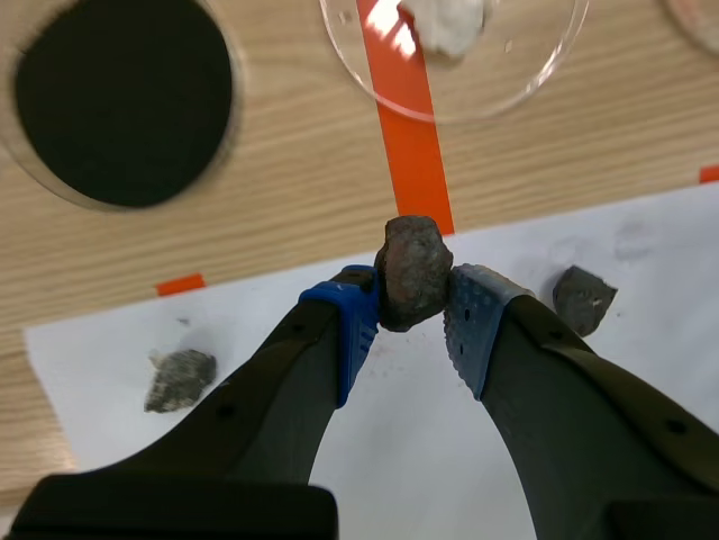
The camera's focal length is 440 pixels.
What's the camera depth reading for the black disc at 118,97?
Approximately 160mm.
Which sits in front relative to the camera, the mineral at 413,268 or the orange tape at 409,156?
The mineral.
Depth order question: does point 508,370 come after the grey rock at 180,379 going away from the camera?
No.
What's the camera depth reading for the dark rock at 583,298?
Approximately 162mm.
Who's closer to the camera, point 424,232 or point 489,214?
Point 424,232.
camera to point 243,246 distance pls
Approximately 175mm.
